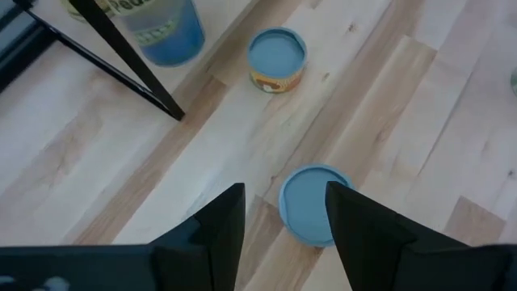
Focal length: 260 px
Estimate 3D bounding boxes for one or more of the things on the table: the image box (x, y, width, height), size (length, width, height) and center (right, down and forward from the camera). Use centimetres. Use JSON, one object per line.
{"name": "small can", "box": [247, 27, 60, 66], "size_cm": [6.6, 6.1, 3.2], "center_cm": [2.1, -9.2, 29.5]}

